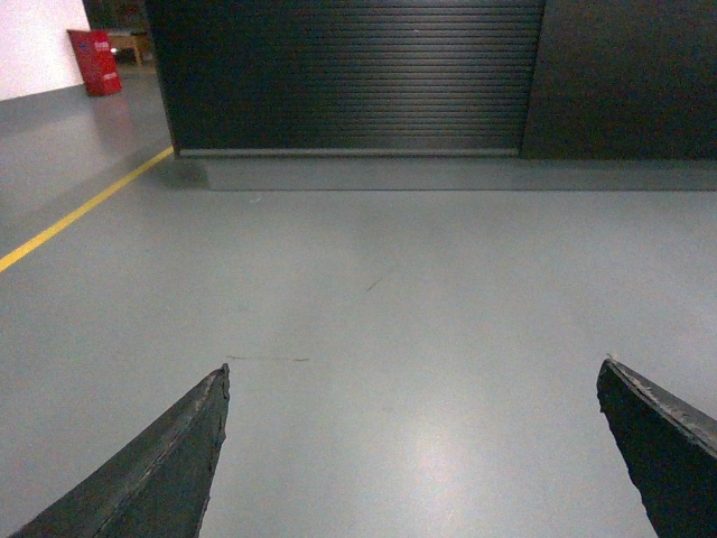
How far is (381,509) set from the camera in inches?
27.73

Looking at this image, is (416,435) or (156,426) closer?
(156,426)

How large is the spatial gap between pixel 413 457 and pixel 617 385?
0.750m

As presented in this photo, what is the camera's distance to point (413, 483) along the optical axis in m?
0.740

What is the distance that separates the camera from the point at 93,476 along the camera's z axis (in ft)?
0.224

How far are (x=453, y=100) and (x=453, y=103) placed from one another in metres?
0.012

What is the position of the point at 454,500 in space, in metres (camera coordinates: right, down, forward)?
(0.136, 0.353, 0.711)

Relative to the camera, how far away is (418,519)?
68.7 centimetres

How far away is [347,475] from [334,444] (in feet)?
0.221

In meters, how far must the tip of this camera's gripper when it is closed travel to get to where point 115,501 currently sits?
0.059

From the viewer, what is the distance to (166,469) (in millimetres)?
73

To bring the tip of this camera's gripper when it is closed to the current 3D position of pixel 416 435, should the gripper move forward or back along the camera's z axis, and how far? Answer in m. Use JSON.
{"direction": "forward", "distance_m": 0.717}

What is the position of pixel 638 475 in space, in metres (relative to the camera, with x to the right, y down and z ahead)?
(0.051, 0.037, 0.085)

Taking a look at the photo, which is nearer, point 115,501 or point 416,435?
point 115,501

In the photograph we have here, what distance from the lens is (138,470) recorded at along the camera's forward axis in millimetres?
70

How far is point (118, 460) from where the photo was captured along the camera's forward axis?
7.3 cm

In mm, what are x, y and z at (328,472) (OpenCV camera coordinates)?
(-67, 329, 759)

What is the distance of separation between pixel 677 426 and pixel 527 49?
5.764 feet

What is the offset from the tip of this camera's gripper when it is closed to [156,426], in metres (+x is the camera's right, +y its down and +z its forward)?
(-0.047, 0.004, -0.020)

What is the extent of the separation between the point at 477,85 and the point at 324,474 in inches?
56.57

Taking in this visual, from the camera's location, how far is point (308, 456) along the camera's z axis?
786 millimetres

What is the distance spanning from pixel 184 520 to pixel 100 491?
20 millimetres

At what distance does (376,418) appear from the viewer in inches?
33.58
